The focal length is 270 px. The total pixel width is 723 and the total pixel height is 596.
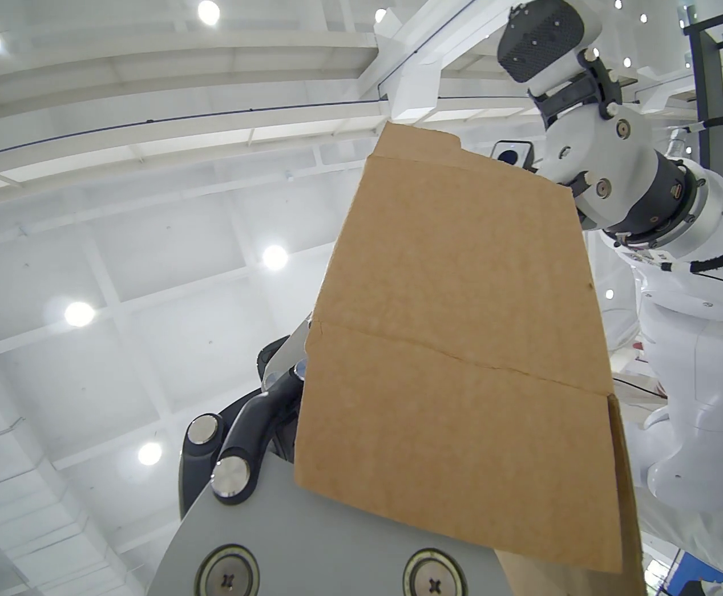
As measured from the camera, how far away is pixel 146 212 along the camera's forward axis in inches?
188.25

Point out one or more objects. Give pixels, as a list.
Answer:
- cardboard (451, 340)

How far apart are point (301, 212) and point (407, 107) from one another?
2785mm

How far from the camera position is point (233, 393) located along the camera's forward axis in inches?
226.07

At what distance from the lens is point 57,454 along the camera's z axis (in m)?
4.57

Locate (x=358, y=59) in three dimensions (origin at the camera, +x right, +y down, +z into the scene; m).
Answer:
(-0.085, -4.396, 4.733)

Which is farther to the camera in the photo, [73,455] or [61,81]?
[73,455]

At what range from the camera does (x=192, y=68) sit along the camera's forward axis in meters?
4.01

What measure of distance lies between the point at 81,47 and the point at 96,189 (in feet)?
7.54

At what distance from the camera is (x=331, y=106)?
4.47 metres

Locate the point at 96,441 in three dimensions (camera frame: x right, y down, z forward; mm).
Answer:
(-5216, 2839, 4833)

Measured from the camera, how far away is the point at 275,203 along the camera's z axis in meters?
5.42

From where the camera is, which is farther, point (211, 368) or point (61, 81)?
point (211, 368)

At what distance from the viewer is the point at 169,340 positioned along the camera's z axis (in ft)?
17.24

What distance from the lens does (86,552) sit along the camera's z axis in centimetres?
424.0

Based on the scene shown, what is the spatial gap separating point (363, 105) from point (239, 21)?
2354 millimetres

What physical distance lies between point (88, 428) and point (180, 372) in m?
1.95
